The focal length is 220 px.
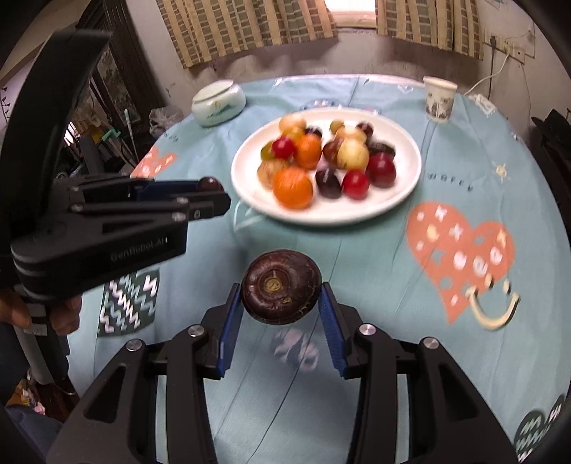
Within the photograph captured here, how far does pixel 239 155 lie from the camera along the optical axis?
0.303 m

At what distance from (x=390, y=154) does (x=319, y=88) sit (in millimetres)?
349

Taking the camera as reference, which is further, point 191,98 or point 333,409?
point 191,98

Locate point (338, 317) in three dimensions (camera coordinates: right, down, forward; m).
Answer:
(0.024, 0.036, 0.087)

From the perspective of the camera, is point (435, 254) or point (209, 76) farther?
point (209, 76)

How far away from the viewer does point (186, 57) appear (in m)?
0.868

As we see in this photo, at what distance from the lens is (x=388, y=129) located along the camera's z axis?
0.280 meters

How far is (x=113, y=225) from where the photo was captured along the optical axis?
0.217ft

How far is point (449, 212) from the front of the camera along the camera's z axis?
20.5 centimetres

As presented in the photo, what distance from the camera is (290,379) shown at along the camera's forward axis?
16.0cm

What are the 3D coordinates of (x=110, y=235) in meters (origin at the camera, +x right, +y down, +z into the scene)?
(-0.062, 0.001, 0.061)

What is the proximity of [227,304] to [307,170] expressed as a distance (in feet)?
0.757

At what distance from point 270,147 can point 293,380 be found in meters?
0.272

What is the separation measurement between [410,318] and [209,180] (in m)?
0.207

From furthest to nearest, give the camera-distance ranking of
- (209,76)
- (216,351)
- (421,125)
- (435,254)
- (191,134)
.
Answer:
(209,76)
(191,134)
(421,125)
(435,254)
(216,351)

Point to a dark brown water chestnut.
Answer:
(281,287)

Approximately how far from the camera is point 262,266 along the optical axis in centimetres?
11.5

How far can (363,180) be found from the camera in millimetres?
220
